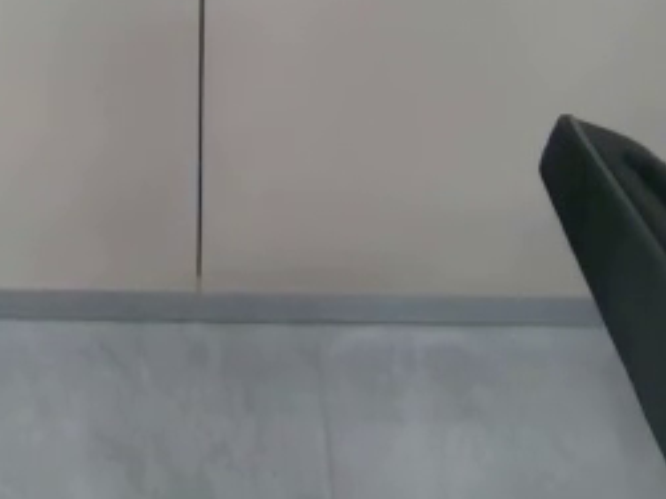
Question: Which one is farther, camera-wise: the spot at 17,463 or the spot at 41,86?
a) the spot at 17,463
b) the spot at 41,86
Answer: a

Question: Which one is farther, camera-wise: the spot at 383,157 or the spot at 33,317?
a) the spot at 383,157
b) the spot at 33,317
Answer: b

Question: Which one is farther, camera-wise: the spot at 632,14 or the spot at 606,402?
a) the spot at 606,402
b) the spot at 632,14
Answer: a

